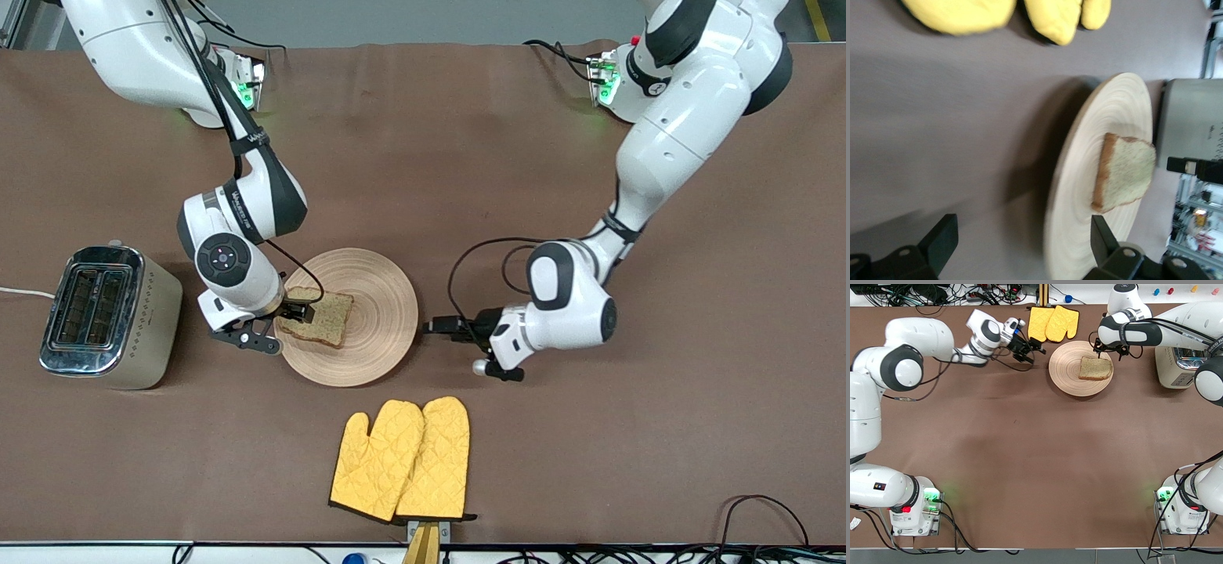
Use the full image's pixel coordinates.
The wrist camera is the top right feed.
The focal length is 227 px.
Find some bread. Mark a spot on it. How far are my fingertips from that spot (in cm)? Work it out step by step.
Where the fingertips would meet: pixel (1024, 227), depth: about 16.4 cm
Bread: pixel (1124, 172), depth: about 31.4 cm
Ahead = object depth - fingertip depth = 31.4 - 16.4 = 15.0 cm
Right of the fingertips: about 13.0 cm
Down from the fingertips: about -2.1 cm
Distance = sqrt(ahead^2 + right^2 + down^2) = sqrt(15.0^2 + 13.0^2 + (-2.1)^2) = 20.0 cm
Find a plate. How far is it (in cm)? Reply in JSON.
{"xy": [1106, 116], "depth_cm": 27.6}
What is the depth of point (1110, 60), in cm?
31.7
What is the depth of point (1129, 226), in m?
0.40
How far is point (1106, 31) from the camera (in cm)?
29.3
